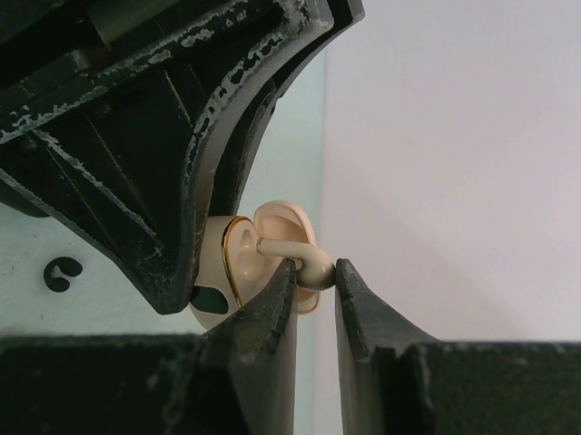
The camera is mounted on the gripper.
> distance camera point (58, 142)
106 millimeters.
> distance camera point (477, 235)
656 millimeters.
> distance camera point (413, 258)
703 millimeters.
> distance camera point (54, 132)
104 millimeters.
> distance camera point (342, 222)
767 millimeters.
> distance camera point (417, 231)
702 millimeters.
